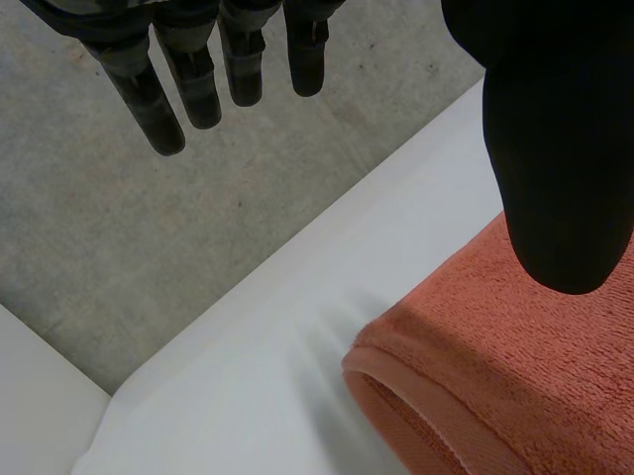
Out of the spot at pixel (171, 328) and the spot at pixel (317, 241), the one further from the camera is the spot at pixel (171, 328).
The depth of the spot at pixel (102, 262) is 59.9 cm.
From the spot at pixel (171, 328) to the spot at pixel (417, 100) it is 58.4 cm.
